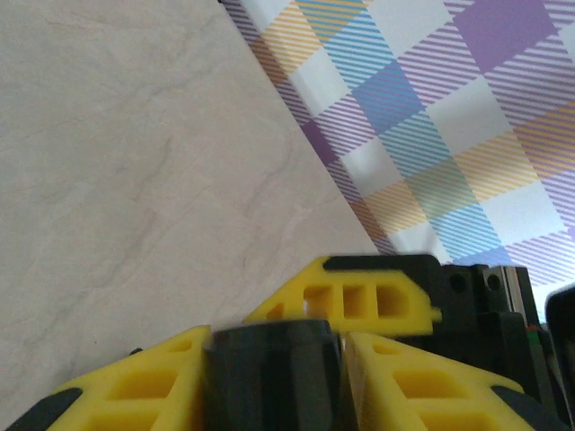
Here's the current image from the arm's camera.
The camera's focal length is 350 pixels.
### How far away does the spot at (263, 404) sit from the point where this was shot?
0.065 m

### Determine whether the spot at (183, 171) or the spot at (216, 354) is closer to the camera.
The spot at (216, 354)

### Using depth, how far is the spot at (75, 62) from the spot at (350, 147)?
0.441 m

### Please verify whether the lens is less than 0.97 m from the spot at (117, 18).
Yes

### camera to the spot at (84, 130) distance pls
0.340 m

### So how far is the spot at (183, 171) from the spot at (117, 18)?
0.200 m

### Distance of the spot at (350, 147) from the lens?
0.642 m

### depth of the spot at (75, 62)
0.357 m

